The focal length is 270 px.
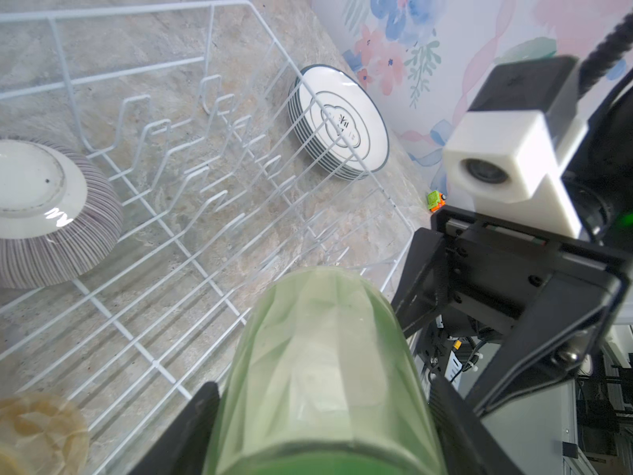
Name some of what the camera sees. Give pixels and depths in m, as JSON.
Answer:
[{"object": "upside-down striped bowl", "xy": [24, 209], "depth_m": 0.170}]

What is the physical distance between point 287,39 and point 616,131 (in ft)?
1.73

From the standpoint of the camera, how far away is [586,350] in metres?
0.13

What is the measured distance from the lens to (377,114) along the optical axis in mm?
523

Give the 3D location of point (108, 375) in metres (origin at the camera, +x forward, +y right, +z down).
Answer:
(0.229, -0.182, 0.113)

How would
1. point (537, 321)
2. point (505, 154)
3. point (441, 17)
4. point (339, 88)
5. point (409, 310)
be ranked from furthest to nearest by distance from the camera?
point (441, 17), point (339, 88), point (409, 310), point (537, 321), point (505, 154)

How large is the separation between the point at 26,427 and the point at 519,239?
0.934 feet

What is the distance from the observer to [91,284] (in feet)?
0.79

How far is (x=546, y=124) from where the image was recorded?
9.7 cm

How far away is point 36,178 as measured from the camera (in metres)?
0.18

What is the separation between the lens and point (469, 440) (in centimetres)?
6.6

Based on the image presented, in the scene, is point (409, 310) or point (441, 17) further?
point (441, 17)

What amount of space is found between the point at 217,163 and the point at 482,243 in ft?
1.03

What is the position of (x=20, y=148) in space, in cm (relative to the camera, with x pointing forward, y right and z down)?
(17.8, -19.7, -5.5)

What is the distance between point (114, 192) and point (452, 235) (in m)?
0.28

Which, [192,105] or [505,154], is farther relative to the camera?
[192,105]

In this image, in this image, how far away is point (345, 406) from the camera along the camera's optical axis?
0.07 m

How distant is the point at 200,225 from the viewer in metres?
0.32
